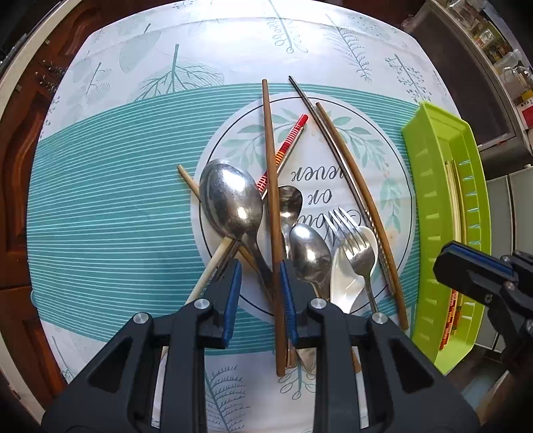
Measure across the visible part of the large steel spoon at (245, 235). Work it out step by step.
Physical size ≈ 10.0 cm
Opposite edges: (213, 161), (268, 287)
Size in the image = sqrt((268 - 213)^2 + (287 - 161)^2) = 137 px
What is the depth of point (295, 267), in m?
0.14
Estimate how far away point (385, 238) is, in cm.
15.1
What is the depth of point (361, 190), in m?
0.16
